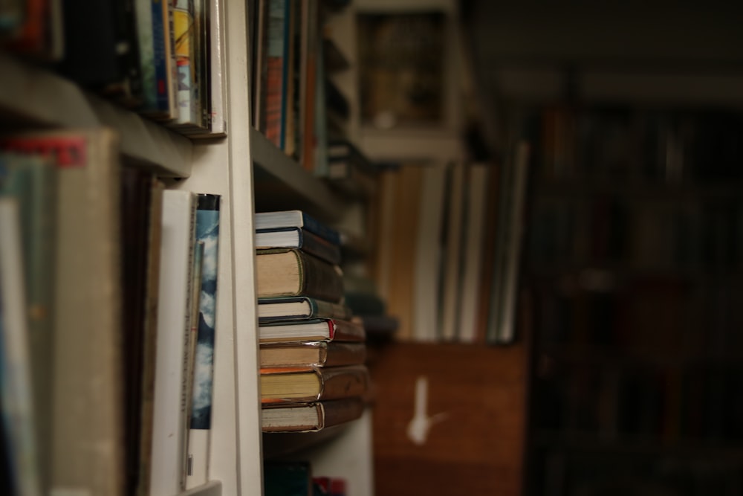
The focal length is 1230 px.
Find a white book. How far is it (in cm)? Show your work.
Pixel: (428, 255)
Opposite edges: (423, 340), (434, 166)
Size in pixels = sqrt((434 - 423)^2 + (340 - 166)^2) = 174 px
True size ≈ 30.1 cm
Depth = focal length * true size / size in pixels = 1230 * 30.1 / 174 = 212.8 cm
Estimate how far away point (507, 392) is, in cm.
199.9
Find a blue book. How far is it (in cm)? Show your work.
Pixel: (295, 222)
Opposite edges: (255, 216), (339, 234)
Size in pixels = sqrt((339 - 255)^2 + (234 - 216)^2) = 86 px
True size ≈ 9.8 cm
Depth = focal length * true size / size in pixels = 1230 * 9.8 / 86 = 140.2 cm
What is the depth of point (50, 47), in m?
1.02
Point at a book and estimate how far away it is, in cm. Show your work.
Pixel: (203, 340)
Opposite edges: (195, 485), (210, 195)
Size in pixels = sqrt((210 - 195)^2 + (485 - 195)^2) = 290 px
True size ≈ 30.4 cm
Depth = focal length * true size / size in pixels = 1230 * 30.4 / 290 = 128.9 cm
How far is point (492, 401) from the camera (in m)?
2.00
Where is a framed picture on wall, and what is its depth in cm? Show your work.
Pixel: (401, 68)
Opposite edges: (401, 13), (401, 126)
Size in pixels = 126 - 13 = 113 px
True size ≈ 23.2 cm
Depth = focal length * true size / size in pixels = 1230 * 23.2 / 113 = 252.5 cm
